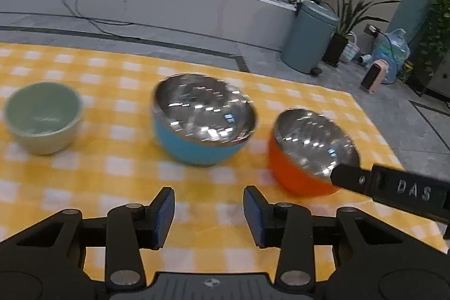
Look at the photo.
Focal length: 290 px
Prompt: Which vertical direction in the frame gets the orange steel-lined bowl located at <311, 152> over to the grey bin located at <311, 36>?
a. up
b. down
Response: a. up

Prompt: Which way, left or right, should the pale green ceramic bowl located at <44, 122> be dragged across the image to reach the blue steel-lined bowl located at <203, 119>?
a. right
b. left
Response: a. right

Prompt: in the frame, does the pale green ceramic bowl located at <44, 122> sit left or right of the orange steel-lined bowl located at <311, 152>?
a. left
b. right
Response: a. left

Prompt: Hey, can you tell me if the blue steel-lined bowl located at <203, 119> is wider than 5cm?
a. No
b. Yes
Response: b. Yes

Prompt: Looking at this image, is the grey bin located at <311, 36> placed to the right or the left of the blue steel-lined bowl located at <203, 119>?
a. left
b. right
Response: b. right

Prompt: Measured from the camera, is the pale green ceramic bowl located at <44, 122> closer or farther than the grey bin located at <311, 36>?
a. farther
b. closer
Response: b. closer

